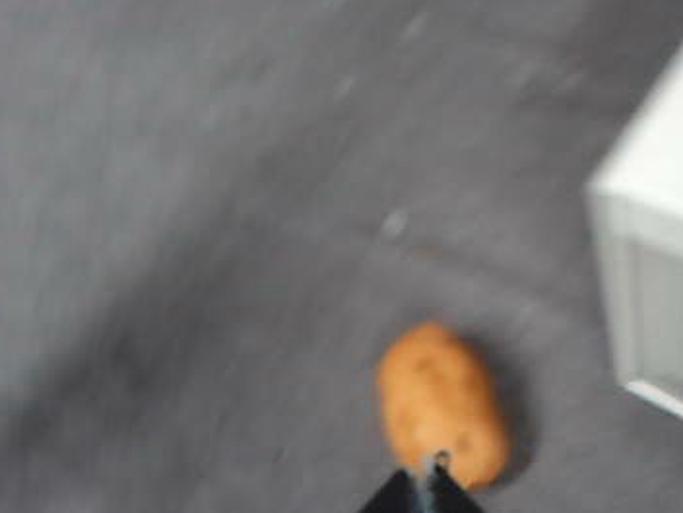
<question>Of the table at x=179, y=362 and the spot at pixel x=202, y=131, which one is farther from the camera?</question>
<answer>The spot at pixel x=202, y=131</answer>
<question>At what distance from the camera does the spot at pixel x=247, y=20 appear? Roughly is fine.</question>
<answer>28 inches</answer>
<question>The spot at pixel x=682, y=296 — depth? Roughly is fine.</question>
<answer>13 inches</answer>
